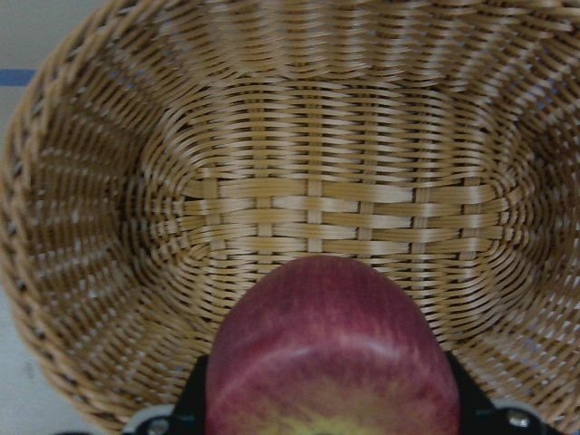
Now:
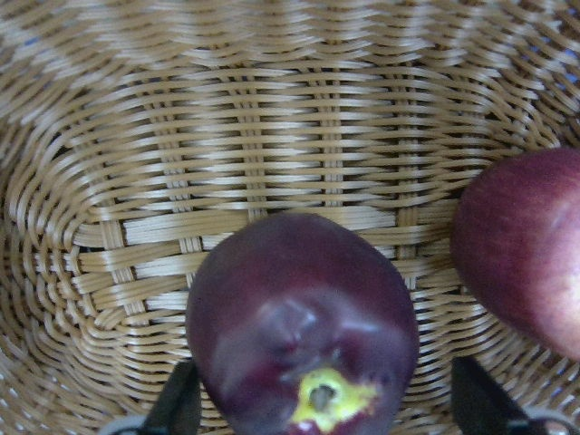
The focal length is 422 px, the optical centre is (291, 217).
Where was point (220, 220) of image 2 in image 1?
[286, 186]
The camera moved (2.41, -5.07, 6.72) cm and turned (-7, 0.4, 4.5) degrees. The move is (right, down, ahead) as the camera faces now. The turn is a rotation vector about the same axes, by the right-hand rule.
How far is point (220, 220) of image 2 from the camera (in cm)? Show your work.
Same point in image 1: (286, 186)
Lens distortion: small
Corrected for the turn = (286, 186) rotated by (7, -0.4, -4.5) degrees = (278, 134)
Disparity in y = 134 - 220 = -86 px
Pixels from centre = 134 - 217 = -83 px
Depth = (focal length × move down - pixels from centre × move ahead) / disparity = (422 × (-5.07) - (-83) × 6.72) / (-86) = (-2139.54 - (-557.76)) / (-86) = -1581.78 / (-86) = 18.4 cm
